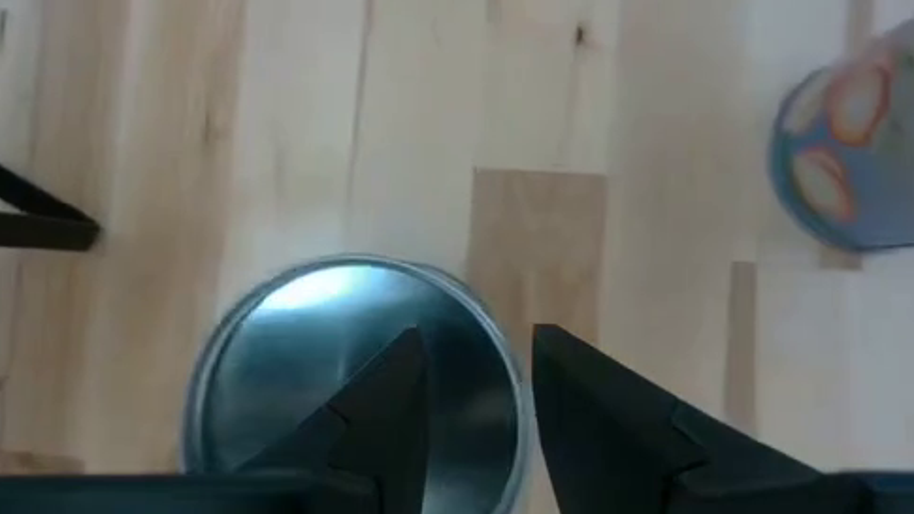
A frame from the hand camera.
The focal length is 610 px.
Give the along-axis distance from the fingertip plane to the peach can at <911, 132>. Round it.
5 cm
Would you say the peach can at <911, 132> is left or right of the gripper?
right
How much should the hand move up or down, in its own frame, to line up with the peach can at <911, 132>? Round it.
up 3 cm
